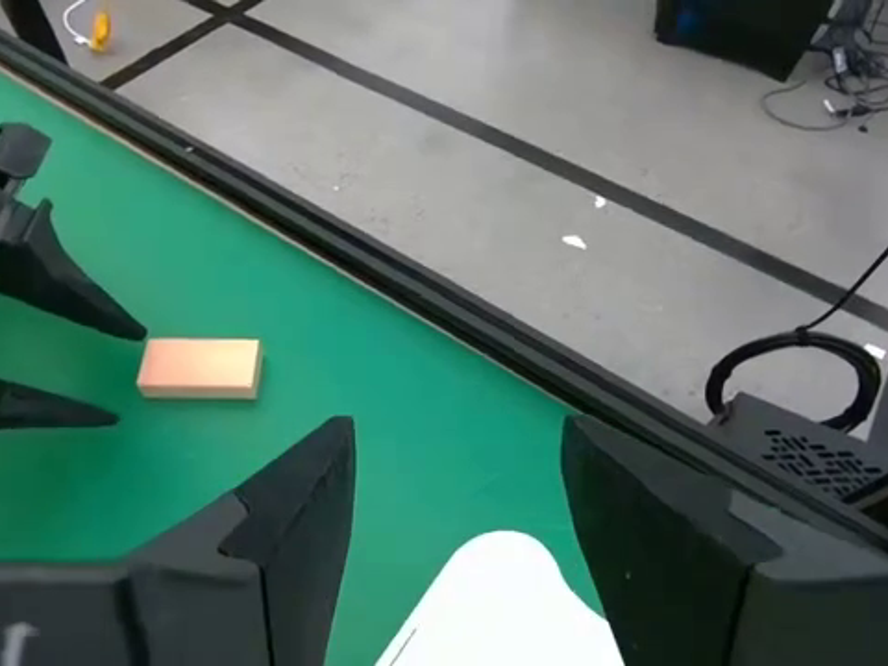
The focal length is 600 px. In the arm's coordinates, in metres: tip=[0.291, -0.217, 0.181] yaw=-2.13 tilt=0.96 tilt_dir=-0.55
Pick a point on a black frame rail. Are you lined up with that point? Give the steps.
Black frame rail: pixel (357, 259)
Where the gripper would land, going straight down: (435, 578)
Gap right in the image ≈ -0.037 m
Gap up in the image ≈ 0.193 m
Image right, in the arm's axes = (cos(yaw), sin(yaw)) = (cos(-2.13), sin(-2.13)) = (-0.531, -0.848)
Image up, in the arm's axes = (-sin(yaw), cos(yaw)) = (0.848, -0.531)
Move = gap right × image right + gap up × image up = -0.037 × (-0.531, -0.848) + 0.193 × (0.848, -0.531) = (0.183, -0.071) m
New position = tip + move = (0.291, -0.217) + (0.183, -0.071) = (0.474, -0.288) m
Distance to move = √(0.183² + (-0.071)²) = 0.196 m
Lined up (within 0.02 m)? 0.196 ≥ 0.02, so no
